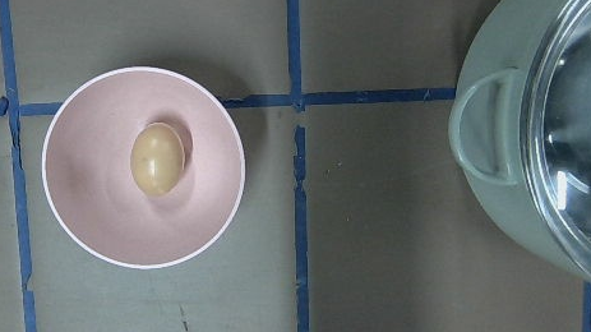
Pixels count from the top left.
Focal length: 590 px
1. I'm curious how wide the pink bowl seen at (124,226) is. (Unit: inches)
roughly 5.8 inches
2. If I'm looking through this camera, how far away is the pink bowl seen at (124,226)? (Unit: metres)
0.475 metres.
